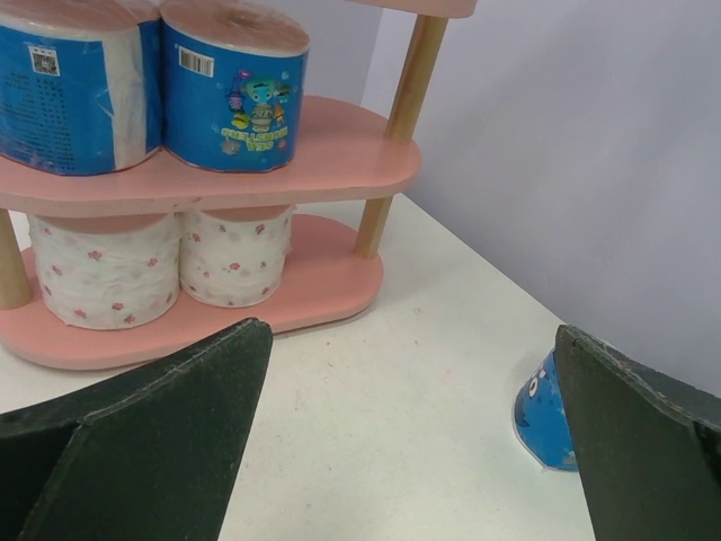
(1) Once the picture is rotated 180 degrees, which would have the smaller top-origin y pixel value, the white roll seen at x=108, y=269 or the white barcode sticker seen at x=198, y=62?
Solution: the white roll
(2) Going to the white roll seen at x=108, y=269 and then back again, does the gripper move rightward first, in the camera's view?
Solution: no
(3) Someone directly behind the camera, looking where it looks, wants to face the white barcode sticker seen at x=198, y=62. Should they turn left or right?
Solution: left
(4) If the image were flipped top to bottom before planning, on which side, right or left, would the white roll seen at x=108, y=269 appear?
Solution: left
